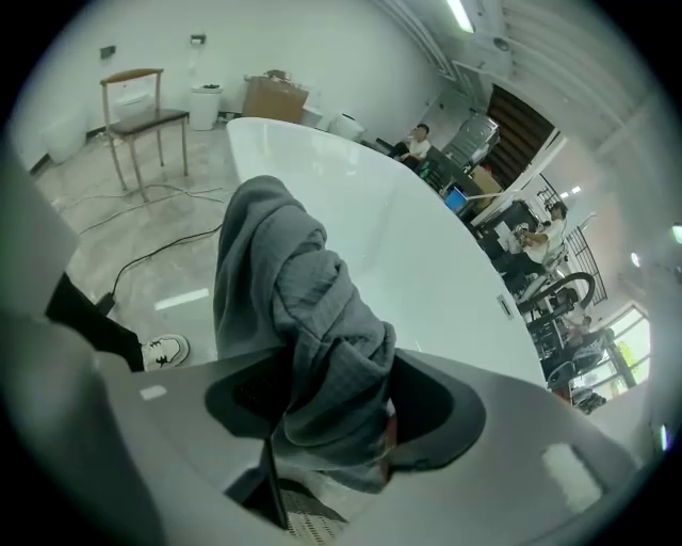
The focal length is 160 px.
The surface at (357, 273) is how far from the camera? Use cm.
76.5 centimetres.

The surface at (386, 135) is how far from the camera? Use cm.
299.2 centimetres.

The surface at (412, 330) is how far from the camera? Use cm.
69.1 centimetres.

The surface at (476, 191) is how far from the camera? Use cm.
161.7 centimetres.

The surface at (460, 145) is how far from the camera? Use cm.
195.4 centimetres.

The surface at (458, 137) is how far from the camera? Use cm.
191.4 centimetres.

